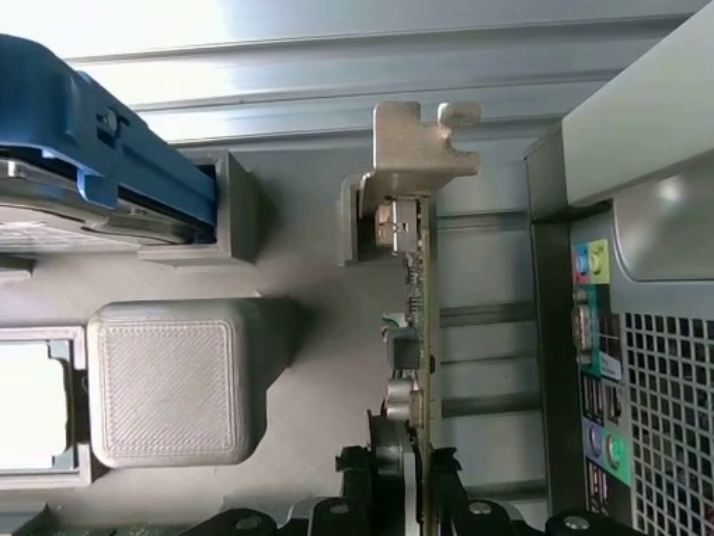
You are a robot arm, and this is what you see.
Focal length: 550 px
Query: Looking at this photo, what's the depth of the point at (0, 529), in cm? Tell me briefly.
Result: The point at (0, 529) sits about 21.0 cm away.
Query: Given the point at (73, 379) and the bracket at (424, 148), return the one farther from the camera. Tell me briefly.
Result: The point at (73, 379), it's more distant.
